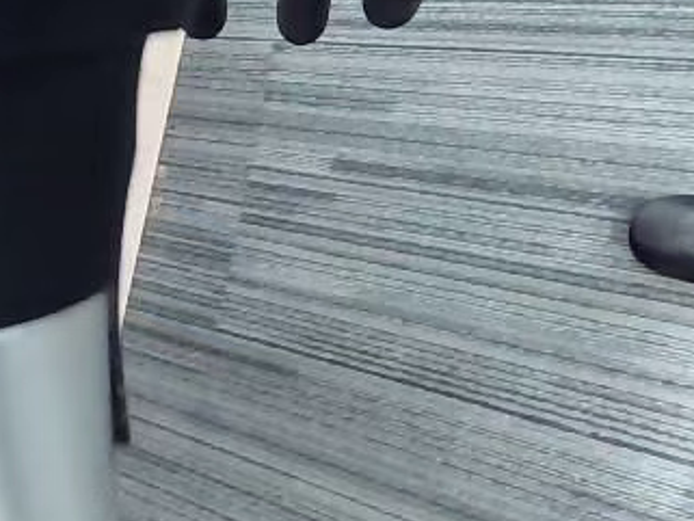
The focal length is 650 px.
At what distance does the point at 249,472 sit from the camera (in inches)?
25.96

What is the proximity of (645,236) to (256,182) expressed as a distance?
13.61 inches

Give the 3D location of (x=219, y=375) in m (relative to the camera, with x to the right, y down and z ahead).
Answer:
(-0.133, 0.119, 0.676)

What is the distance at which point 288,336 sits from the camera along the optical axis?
2.156 ft

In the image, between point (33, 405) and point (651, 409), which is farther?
point (651, 409)

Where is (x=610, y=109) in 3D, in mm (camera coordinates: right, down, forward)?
(213, -127, 585)

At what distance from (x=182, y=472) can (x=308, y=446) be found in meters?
0.144

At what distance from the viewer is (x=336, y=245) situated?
64.9cm

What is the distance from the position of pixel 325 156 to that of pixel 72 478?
0.608 meters

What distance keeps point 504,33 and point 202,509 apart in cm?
54.4

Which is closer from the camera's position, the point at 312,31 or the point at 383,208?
the point at 312,31

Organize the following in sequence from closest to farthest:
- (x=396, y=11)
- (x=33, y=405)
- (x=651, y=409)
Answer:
1. (x=33, y=405)
2. (x=396, y=11)
3. (x=651, y=409)

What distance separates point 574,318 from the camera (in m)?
0.586

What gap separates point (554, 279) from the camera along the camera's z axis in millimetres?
592

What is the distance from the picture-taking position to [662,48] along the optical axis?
575 millimetres

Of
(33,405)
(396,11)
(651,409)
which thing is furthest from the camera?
(651,409)

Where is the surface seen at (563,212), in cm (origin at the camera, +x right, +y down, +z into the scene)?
(17.6, -4.2, 59.2)

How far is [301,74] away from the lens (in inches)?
26.35

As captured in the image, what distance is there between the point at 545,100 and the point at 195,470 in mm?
488

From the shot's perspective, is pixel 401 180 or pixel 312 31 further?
pixel 401 180

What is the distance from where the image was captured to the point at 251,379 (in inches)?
26.18

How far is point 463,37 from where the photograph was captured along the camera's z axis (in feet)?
2.042

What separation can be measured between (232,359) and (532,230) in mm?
310
